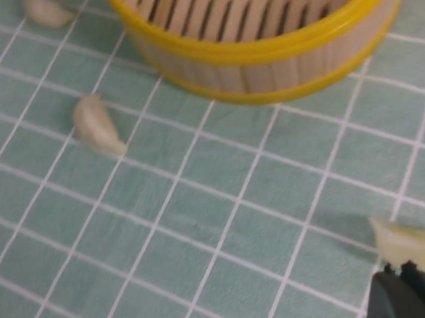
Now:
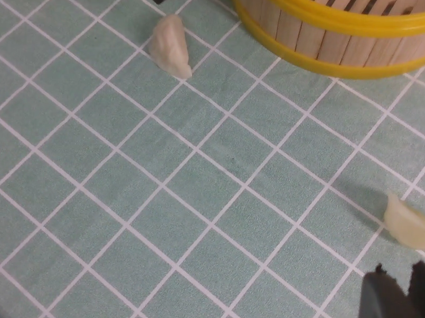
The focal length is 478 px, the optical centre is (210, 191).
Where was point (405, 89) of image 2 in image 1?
[356, 91]
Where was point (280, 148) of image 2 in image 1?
[242, 198]
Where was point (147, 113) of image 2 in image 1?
[94, 203]
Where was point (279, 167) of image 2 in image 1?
[248, 220]
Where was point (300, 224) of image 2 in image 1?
[288, 278]
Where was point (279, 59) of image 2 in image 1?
[212, 103]
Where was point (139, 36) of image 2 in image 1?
[64, 125]
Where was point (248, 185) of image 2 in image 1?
[220, 250]
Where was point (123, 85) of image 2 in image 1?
[62, 181]
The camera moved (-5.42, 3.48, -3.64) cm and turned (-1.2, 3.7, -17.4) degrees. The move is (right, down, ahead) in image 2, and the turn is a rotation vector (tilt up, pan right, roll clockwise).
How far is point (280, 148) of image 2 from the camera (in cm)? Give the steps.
Same point in image 1: (242, 198)
Lens distortion: small
With the camera's turn undone = (242, 198) rotated by (1.2, -3.7, 17.4) degrees = (210, 193)
Disparity in x = 210 - 280 = -70 px
Pixels from centre = 210 - 210 = 0 px
Depth = (focal length × move right - pixels from centre × move ahead) / disparity = (478 × (-5.42) - 0 × (-3.64)) / (-70) = (-2590.76 - 0) / (-70) = -2590.76 / (-70) = 37.0 cm
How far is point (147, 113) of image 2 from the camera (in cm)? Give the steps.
Same point in image 1: (94, 203)
Lens distortion: small
With the camera's turn undone = (94, 203) rotated by (1.2, -3.7, 17.4) degrees = (64, 153)
Disparity in x = 64 - 147 = -83 px
Pixels from centre = 64 - 210 = -146 px
Depth = (focal length × move right - pixels from centre × move ahead) / disparity = (478 × (-5.42) - (-146) × (-3.64)) / (-83) = (-2590.76 - 531.44) / (-83) = -3122.2 / (-83) = 37.6 cm
